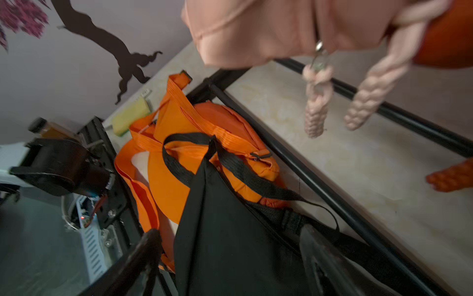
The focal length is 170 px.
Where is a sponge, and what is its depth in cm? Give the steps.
Pixel: (137, 110)
Edges: (113, 130), (147, 103)
Apparent span = sqrt((147 - 113)^2 + (130 - 103)^2) = 43 px
Real span: about 12.2 cm
Distance from the camera = focal length * real span / apparent span = 170 * 12.2 / 43 = 48.2 cm
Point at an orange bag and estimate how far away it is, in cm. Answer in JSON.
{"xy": [211, 118], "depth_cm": 33.6}
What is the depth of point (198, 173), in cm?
28.2
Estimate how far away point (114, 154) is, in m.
0.460
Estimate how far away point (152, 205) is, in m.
0.316
